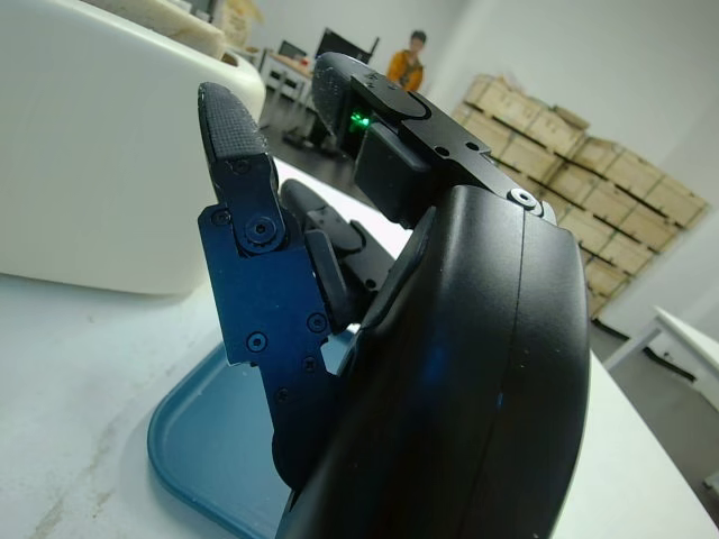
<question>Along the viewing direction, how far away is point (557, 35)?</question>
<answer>2.57 meters</answer>
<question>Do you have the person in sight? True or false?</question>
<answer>true</answer>
